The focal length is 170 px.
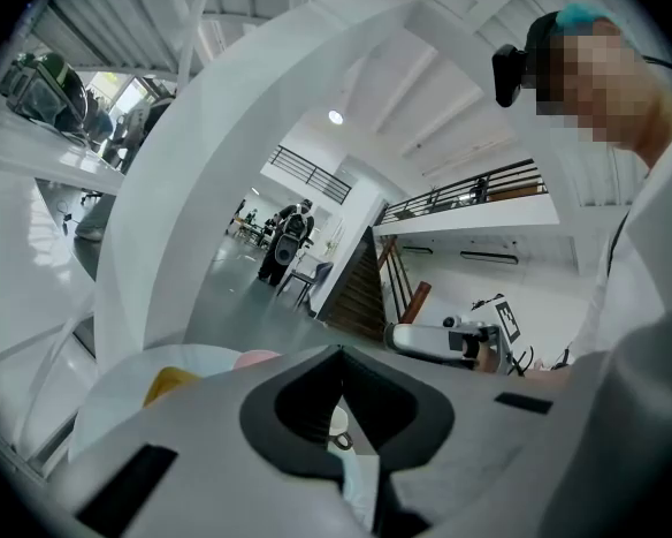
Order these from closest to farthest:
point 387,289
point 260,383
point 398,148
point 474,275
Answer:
1. point 260,383
2. point 474,275
3. point 387,289
4. point 398,148

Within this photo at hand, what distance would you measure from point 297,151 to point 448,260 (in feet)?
18.077

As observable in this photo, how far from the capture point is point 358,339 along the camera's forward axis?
2.459 meters

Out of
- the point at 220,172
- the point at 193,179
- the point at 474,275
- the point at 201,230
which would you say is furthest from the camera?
the point at 474,275

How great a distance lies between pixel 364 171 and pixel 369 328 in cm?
503.9

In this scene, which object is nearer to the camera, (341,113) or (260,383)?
(260,383)

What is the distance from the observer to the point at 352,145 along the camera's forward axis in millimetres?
4986

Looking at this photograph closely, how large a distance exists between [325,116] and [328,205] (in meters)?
3.068

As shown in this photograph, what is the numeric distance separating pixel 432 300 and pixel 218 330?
3.820 m

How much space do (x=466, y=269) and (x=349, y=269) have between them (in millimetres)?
2592

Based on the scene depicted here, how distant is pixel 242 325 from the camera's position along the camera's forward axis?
1.437 metres

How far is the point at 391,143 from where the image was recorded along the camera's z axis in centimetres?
491.8

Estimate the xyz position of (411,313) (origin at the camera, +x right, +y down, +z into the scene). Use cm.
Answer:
(125.1, 75.8, 271.0)

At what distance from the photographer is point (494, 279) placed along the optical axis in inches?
98.66

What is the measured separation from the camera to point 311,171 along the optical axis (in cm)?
517.5

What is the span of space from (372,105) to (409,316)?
547.5cm

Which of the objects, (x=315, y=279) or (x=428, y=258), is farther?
(x=428, y=258)

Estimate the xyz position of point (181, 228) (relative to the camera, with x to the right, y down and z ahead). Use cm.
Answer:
(-32.0, -8.0, 28.5)

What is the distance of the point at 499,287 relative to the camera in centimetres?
236.5

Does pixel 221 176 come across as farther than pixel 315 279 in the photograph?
No

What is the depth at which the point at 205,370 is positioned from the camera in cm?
36.0

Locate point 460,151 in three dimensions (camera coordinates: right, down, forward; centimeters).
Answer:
(369.6, -346.9, 381.6)

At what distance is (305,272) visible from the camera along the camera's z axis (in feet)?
9.528
